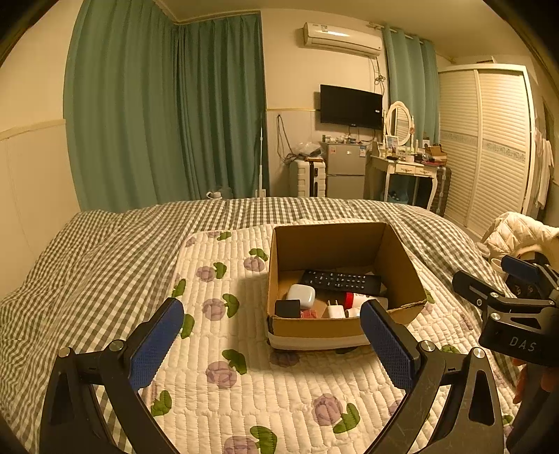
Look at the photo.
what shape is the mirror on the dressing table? It's oval.
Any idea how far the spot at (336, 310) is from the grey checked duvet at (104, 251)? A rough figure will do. 50 centimeters
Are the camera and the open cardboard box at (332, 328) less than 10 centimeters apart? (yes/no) No
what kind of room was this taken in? It looks like a bedroom, with the camera looking across a bed.
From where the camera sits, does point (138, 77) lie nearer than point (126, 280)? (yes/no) No
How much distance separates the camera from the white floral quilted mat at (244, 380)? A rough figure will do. 24 centimeters
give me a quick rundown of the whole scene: An open cardboard box holding a black keyboard and some small items sits on a floral quilted mat, over a checked bed cover. Black gripper jaws with blue-grey pads reach in from the bottom, and another black gripper-like device is at the right edge. Behind the bed are green curtains, a wall-mounted TV, an air conditioner, a small fridge, a dressing table and a white louvred wardrobe.
